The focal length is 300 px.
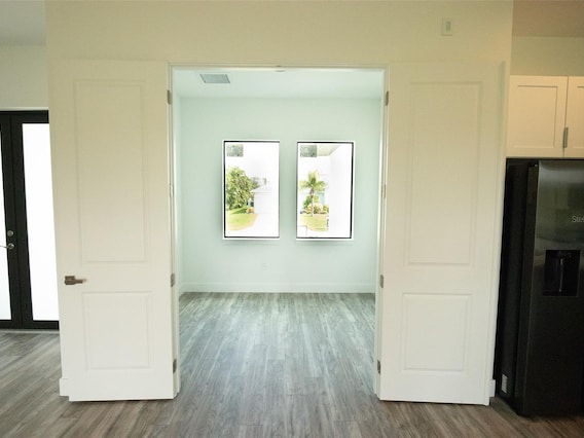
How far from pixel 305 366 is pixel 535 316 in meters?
1.85

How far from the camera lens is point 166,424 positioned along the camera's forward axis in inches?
80.4

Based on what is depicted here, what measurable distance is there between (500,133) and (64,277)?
3.31m

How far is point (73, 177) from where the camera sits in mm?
2076

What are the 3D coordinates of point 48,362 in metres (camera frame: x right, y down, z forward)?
(-2.38, 1.40, 2.81)

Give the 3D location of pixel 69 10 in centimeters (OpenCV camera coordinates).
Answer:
(-157, -147, 203)

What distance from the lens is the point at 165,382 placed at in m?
2.24

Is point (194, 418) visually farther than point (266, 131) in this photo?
No

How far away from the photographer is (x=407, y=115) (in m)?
2.17

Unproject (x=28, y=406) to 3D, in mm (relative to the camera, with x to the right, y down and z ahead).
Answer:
(-2018, 1434, 2190)

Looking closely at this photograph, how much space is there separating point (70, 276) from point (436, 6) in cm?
326

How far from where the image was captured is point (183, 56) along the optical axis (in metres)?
2.12

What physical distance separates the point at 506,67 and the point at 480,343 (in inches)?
78.8

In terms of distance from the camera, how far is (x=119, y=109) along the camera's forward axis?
2.07 meters

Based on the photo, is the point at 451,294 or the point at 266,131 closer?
the point at 451,294

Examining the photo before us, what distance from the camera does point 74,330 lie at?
2.15 meters

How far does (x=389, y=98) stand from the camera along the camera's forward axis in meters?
2.18

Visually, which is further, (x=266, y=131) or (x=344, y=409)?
(x=266, y=131)

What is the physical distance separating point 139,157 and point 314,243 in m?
3.26

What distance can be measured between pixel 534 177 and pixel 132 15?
301 cm

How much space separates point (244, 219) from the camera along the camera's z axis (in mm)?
4806
